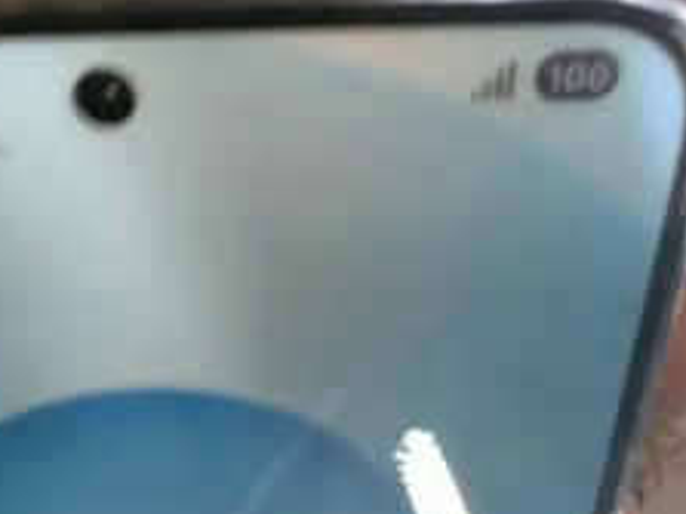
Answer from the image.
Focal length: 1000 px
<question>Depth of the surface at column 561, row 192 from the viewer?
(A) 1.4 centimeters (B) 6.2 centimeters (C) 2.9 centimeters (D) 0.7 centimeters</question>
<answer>B</answer>
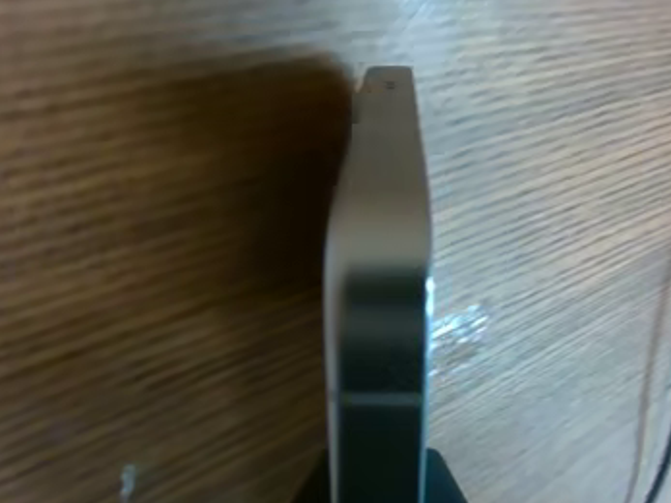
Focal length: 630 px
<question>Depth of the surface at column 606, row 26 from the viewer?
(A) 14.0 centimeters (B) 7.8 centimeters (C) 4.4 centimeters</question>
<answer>A</answer>
